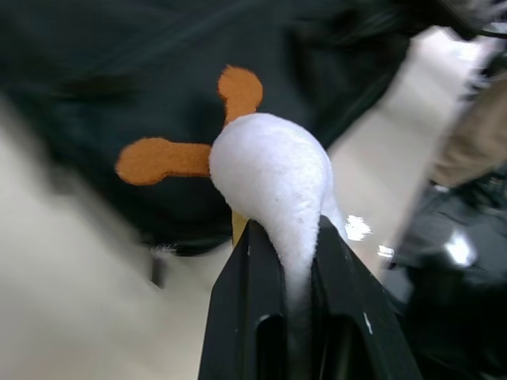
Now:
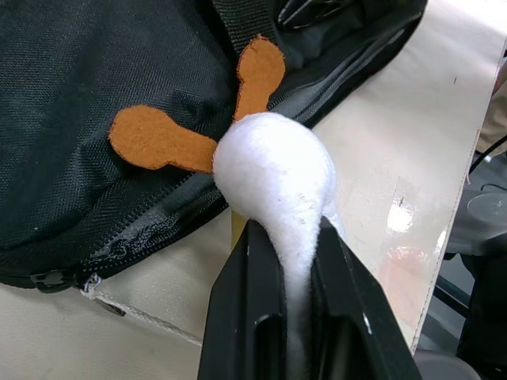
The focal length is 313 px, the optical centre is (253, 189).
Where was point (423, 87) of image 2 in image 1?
[391, 124]
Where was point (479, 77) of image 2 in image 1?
[437, 120]
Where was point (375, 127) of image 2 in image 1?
[348, 155]
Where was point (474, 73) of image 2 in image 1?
[433, 116]
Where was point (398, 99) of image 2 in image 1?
[370, 132]
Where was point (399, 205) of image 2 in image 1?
[358, 222]
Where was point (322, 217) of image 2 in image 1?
on the gripper
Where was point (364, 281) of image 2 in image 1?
on the gripper
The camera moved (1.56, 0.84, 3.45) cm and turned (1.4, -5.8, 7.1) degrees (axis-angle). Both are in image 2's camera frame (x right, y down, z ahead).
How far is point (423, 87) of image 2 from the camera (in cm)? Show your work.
Match in image 1: (391, 124)
Lens distortion: small
Corrected for the turn = (391, 124) rotated by (-1.4, 5.8, -7.1) degrees = (420, 110)
Shift in y = 110 - 87 = 23 px
Pixels from centre = 110 - 189 = -79 px
Depth = (focal length × move down - pixels from centre × move ahead) / shift = (313 × 0.84 - (-79) × 3.45) / 23 = (262.92 - (-272.55)) / 23 = 535.47 / 23 = 23.3 cm
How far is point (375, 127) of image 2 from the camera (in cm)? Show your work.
Match in image 1: (348, 155)
Lens distortion: small
Corrected for the turn = (348, 155) rotated by (-1.4, 5.8, -7.1) degrees = (379, 148)
Shift in y = 148 - 127 = 21 px
Pixels from centre = 148 - 189 = -41 px
Depth = (focal length × move down - pixels from centre × move ahead) / shift = (313 × 0.84 - (-41) × 3.45) / 21 = (262.92 - (-141.45)) / 21 = 404.37 / 21 = 19.3 cm
